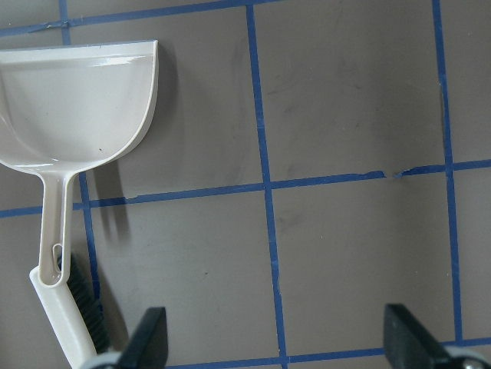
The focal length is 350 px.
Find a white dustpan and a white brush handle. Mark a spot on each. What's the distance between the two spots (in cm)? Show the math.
White dustpan: pixel (77, 105), depth ~ 46.3 cm
White brush handle: pixel (62, 310), depth ~ 42.9 cm
Offset in the image plane ~ 25.6 cm
Depth offset = 46.3 - 42.9 = 3.4 cm
Total distance = sqrt(offset in the image plane**2 + depth offset**2) = sqrt(25.6**2 + 3.4**2) = 25.8 cm
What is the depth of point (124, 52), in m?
0.45
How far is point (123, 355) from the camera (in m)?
0.11
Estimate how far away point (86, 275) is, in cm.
48.2
